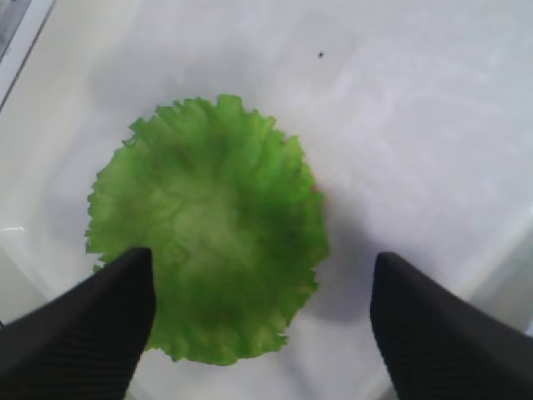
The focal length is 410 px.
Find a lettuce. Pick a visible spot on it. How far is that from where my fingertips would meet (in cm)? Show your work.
Where the fingertips would meet: pixel (267, 270), depth ≈ 12.2 cm
Lettuce: pixel (210, 187), depth ≈ 18.0 cm
Forward = object depth - fingertip depth = 18.0 - 12.2 = 5.8 cm
Right of the fingertips ≈ -2.6 cm
Down from the fingertips ≈ -2.5 cm
Total distance = sqrt(forward^2 + right^2 + down^2) = sqrt(5.8^2 + (-2.6)^2 + (-2.5)^2) = 6.8 cm
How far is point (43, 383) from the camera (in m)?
0.064
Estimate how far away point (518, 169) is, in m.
0.154
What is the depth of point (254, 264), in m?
0.172
